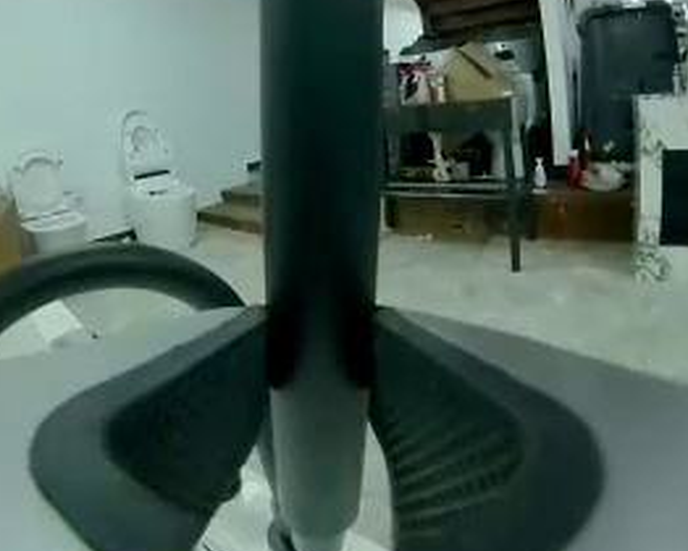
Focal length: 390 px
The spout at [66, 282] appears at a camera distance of 0.17 m.
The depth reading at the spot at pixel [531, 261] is 1.97 m.
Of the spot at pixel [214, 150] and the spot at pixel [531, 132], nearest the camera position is the spot at pixel [531, 132].
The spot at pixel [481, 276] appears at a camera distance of 1.91 m.
